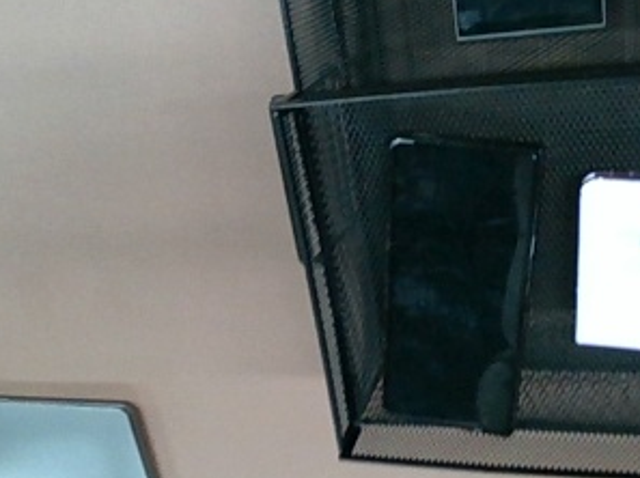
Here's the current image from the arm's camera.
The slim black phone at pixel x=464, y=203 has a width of 7cm.
